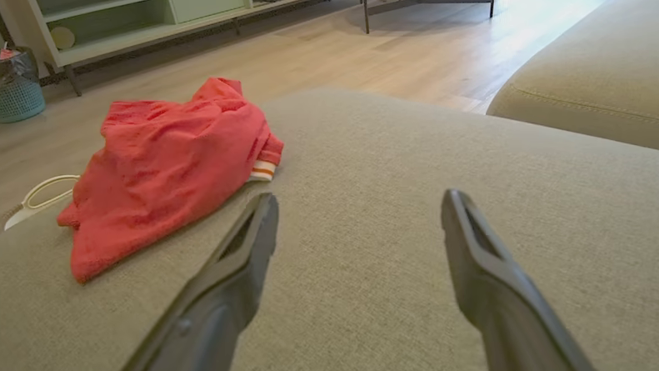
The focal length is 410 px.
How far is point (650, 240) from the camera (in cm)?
25.4
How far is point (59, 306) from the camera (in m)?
0.28
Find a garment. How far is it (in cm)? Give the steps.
Position in the image: (183, 152)
Edge pixels: (60, 213), (256, 107)
Size in the image = √((256 − 60)² + (213 − 107)²) = 223 px
True size ≈ 19.0 cm
Depth = focal length × true size / size in the image = 410 × 19.0 / 223 = 34.9 cm
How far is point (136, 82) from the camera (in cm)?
190.2
